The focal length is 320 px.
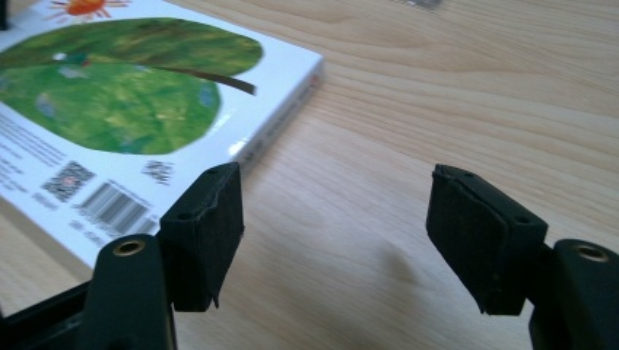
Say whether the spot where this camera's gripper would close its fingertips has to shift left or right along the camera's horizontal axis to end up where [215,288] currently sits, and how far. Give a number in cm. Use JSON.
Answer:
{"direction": "left", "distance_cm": 3.0}

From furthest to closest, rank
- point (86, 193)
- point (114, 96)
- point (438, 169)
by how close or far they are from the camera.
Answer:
point (114, 96), point (86, 193), point (438, 169)

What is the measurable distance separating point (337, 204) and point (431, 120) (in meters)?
0.07

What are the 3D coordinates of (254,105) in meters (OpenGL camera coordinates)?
(-0.024, 0.031, -0.140)

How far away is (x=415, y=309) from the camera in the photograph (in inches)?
4.34

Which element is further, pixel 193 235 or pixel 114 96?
pixel 114 96

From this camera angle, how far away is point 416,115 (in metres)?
0.16

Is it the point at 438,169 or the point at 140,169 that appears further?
the point at 140,169

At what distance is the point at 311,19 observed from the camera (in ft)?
0.66

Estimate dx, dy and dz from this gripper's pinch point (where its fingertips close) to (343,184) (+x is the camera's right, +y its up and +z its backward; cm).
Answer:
(0.6, 0.2, -2.5)

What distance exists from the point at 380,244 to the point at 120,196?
10.1 centimetres

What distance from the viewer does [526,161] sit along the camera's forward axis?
14.3 centimetres

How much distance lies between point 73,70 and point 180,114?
0.07m

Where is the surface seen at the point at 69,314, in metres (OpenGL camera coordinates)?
(-0.046, -0.027, -0.060)

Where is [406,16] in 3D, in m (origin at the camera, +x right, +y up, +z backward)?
(0.062, 0.101, -0.202)

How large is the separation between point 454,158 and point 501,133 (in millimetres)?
30

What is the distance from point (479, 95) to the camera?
164mm

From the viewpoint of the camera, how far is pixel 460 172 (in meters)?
0.09

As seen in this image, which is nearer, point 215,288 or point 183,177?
point 215,288

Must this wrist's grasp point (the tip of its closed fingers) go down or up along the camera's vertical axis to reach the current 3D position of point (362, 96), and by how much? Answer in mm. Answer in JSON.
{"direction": "up", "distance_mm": 47}

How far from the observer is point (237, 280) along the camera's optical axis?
11.6cm

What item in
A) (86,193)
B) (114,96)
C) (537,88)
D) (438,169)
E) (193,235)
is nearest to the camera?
(193,235)

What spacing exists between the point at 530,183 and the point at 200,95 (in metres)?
0.15

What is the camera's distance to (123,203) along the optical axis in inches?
4.64

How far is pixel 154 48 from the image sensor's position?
16.3cm

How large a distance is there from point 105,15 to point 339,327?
205 millimetres

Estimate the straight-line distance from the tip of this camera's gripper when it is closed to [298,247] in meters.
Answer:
0.03
